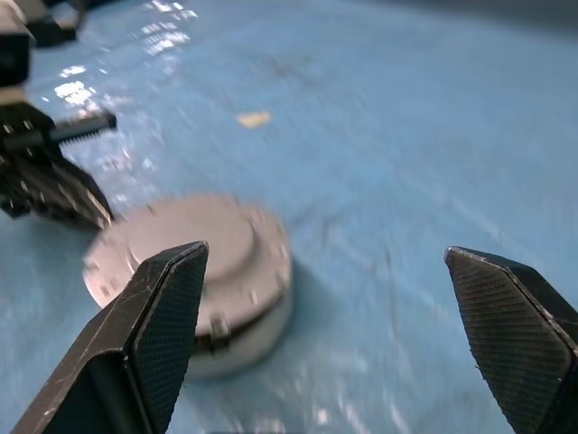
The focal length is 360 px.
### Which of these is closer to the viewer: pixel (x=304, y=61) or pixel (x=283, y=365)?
pixel (x=283, y=365)

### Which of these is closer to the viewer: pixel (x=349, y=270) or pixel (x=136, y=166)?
pixel (x=349, y=270)

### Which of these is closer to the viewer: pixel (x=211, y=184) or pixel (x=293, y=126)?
pixel (x=211, y=184)

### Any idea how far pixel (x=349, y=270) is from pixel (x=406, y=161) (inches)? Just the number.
4.5

